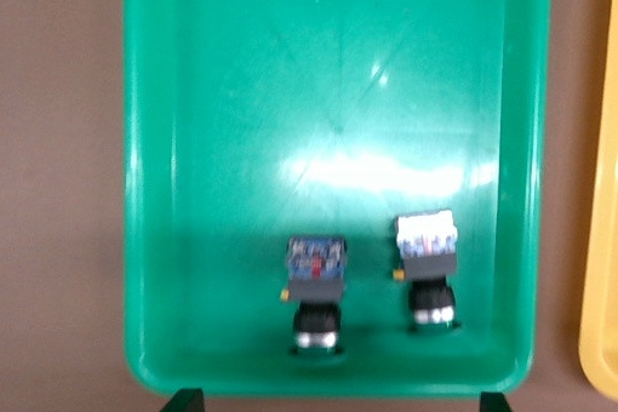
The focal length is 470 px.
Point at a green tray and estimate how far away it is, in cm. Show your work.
Location: (324, 86)
Edges: (125, 168), (539, 168)
Size in the image = 539 − 125 = 414 px
Actual size ≈ 24.7 cm
Depth = focal length × actual size / size in the image = 470 × 24.7 / 414 = 28.0 cm
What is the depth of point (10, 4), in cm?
28.8
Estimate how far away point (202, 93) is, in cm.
29.6
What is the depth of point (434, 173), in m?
0.307
